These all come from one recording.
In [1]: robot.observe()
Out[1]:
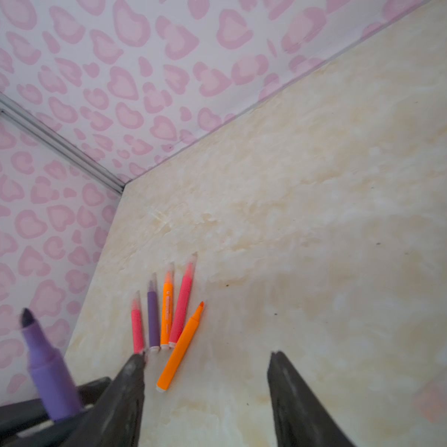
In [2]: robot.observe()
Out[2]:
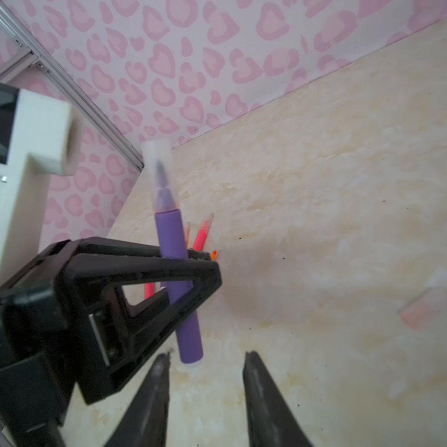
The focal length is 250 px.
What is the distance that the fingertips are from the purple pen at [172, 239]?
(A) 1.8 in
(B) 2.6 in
(B)
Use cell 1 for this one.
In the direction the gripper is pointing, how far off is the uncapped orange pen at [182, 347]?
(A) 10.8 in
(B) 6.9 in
(B)
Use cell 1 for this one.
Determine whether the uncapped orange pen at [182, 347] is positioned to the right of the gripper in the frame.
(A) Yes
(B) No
(B)
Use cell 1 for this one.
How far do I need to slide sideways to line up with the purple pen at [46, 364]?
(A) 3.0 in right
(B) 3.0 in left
(B)
